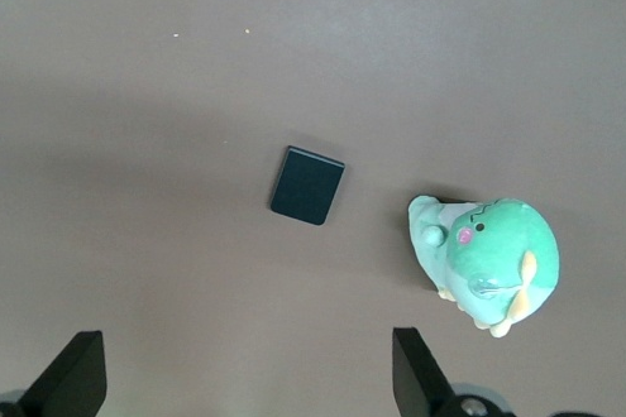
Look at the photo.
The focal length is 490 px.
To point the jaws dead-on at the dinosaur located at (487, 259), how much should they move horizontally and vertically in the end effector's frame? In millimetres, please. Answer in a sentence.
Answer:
To line the gripper up with the dinosaur located at (487, 259) in its own frame, it should move 205 millimetres right and 66 millimetres down.
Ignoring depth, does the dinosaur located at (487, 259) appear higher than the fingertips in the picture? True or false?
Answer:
True.
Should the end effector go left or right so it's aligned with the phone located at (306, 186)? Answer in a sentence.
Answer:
Relative to the end effector, the phone located at (306, 186) falls on the right.
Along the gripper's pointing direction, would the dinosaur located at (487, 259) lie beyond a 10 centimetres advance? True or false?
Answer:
True.
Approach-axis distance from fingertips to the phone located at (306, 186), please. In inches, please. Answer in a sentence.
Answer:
To be level with the phone located at (306, 186), the gripper must still advance 17.1 inches.
